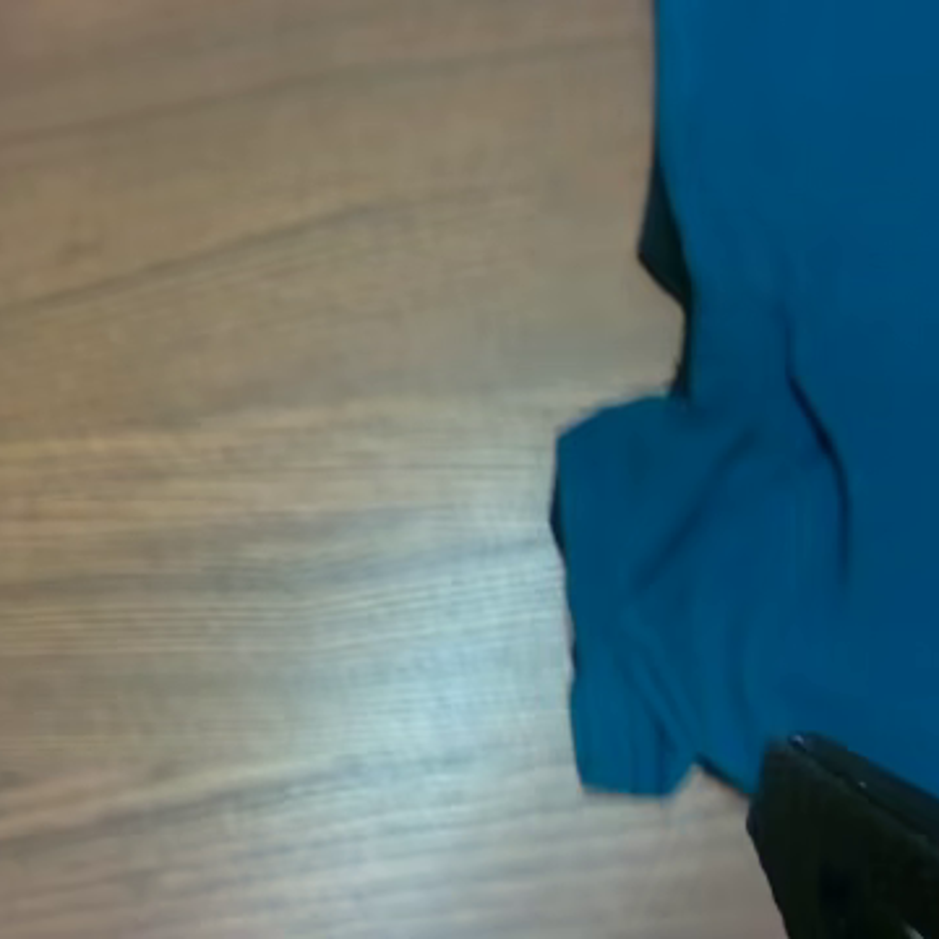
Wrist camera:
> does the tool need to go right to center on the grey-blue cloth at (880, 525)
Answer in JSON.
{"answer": true}
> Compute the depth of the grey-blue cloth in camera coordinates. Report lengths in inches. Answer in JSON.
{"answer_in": 12.6}
